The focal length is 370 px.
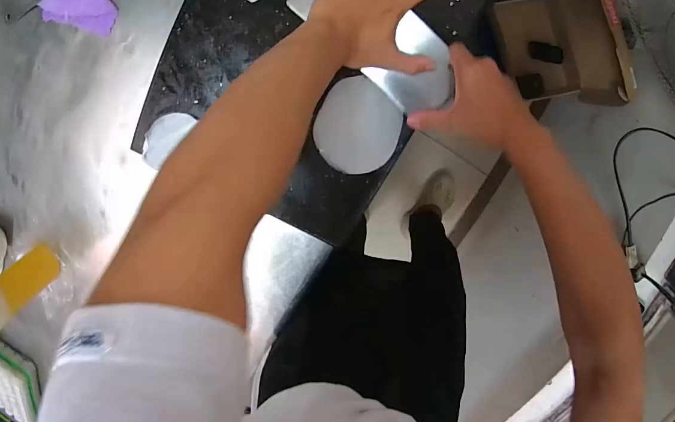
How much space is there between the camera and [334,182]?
44.9 centimetres

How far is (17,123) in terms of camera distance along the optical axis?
0.428 metres

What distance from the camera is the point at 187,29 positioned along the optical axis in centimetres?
37.3

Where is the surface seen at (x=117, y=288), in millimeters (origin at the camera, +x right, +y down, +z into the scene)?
(-102, 34, 147)

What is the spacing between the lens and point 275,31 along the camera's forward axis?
376 mm

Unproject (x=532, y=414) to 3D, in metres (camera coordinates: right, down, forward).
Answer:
(0.444, 0.415, 0.630)

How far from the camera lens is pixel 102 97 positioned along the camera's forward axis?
16.64 inches

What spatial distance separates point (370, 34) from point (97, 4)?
1.194ft

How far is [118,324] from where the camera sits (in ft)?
0.402

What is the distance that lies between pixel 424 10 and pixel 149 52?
0.336m

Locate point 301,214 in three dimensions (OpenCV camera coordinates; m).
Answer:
(-0.045, 0.004, 0.462)

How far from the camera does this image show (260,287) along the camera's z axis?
529 mm

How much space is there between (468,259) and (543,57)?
25.10 inches

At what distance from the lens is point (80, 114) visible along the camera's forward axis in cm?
43.0

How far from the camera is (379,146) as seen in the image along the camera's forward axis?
0.427 meters
